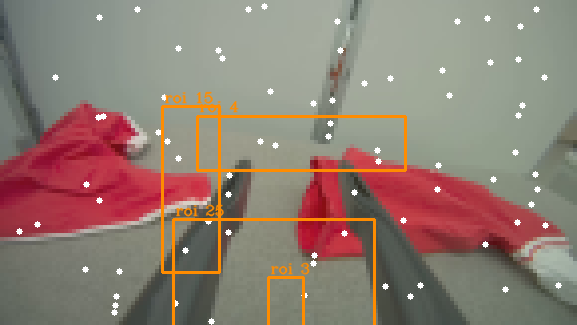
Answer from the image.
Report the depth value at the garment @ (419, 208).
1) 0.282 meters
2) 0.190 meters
1) 0.282 meters
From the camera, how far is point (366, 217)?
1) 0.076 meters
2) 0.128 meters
1) 0.076 meters
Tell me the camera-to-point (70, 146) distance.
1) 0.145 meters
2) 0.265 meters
2) 0.265 meters
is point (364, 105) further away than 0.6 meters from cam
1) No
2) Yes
2) Yes
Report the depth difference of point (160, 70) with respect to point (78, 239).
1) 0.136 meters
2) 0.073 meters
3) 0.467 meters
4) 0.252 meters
3) 0.467 meters
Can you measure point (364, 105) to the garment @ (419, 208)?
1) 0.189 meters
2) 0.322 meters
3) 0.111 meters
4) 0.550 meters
4) 0.550 meters
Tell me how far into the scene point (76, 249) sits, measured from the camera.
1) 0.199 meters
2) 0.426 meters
1) 0.199 meters
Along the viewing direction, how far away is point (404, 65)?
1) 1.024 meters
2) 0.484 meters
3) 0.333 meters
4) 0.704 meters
4) 0.704 meters
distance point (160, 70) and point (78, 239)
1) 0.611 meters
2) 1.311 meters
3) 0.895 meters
1) 0.611 meters
